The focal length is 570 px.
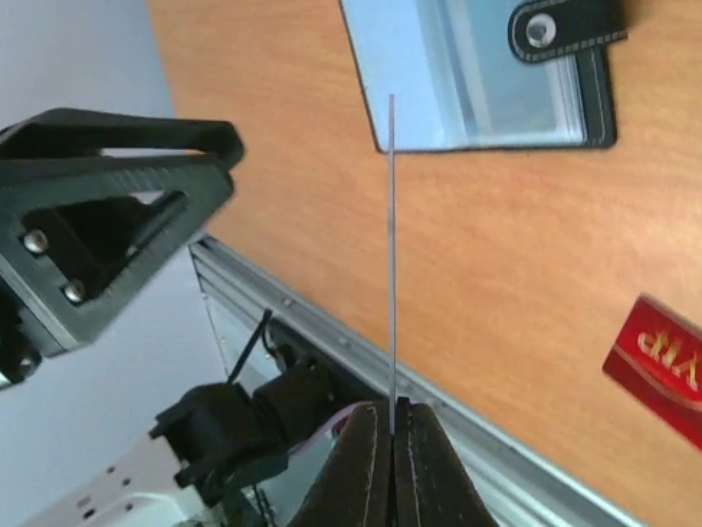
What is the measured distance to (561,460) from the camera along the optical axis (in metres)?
0.32

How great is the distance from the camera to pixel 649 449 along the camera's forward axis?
266 mm

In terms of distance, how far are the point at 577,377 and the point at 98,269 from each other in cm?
22.7

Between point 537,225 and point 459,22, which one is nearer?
point 459,22

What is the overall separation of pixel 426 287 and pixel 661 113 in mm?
193

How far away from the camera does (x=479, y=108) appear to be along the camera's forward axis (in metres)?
0.25

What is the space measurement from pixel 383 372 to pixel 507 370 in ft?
0.49

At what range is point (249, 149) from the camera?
498mm

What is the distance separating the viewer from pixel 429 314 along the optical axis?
1.227 ft

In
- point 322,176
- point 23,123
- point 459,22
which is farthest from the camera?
point 322,176

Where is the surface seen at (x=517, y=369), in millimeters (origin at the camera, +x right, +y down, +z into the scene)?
(96, 61, 323)

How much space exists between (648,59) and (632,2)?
21mm

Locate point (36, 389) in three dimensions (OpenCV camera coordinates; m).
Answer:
(-0.374, 0.150, 0.705)

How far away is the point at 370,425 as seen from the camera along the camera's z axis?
0.09 meters

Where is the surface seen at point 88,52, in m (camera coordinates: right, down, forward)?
(-0.279, -0.224, 0.605)

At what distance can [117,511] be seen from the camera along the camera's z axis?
16.88 inches

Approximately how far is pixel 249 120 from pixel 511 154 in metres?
0.28

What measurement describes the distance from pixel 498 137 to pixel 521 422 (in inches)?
7.10

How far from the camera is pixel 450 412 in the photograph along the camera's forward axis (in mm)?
403

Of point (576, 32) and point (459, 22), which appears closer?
point (576, 32)

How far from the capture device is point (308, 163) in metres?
0.42

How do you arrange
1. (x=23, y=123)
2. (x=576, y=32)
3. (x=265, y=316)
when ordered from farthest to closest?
(x=265, y=316)
(x=23, y=123)
(x=576, y=32)

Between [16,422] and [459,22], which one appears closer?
[459,22]
